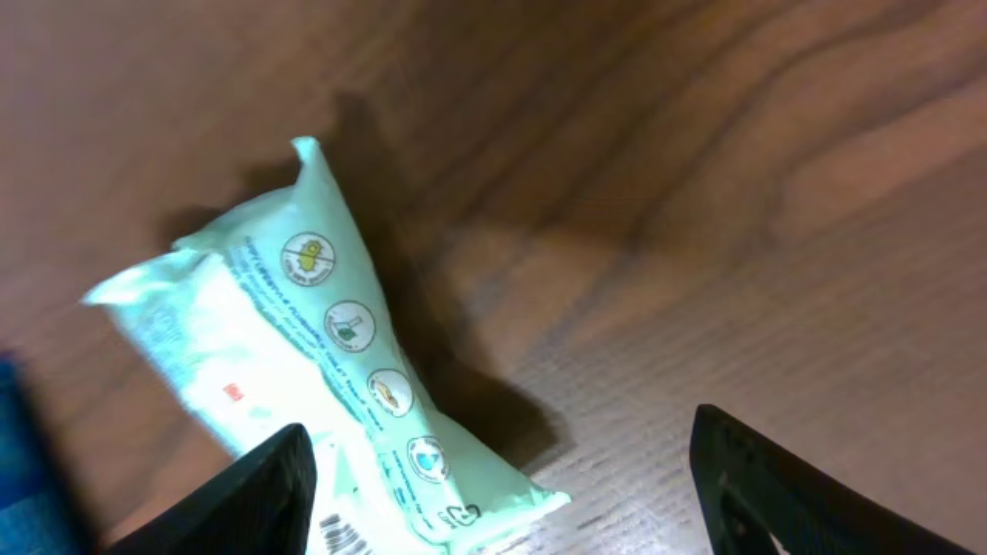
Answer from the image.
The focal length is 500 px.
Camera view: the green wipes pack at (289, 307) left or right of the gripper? Left
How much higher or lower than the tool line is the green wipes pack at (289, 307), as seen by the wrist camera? Up: 0.014 meters
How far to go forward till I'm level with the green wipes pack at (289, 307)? 0.034 meters
